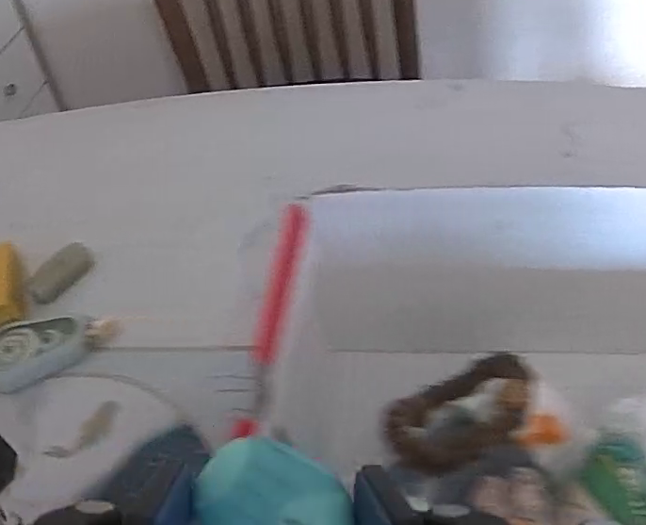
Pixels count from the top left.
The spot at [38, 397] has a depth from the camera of 0.410 meters.
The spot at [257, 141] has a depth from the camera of 0.568 meters.
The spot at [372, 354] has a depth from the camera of 0.389 meters.
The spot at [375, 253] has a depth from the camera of 0.342 meters.
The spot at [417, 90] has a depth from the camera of 0.586 meters.
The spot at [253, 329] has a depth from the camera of 0.423 meters.
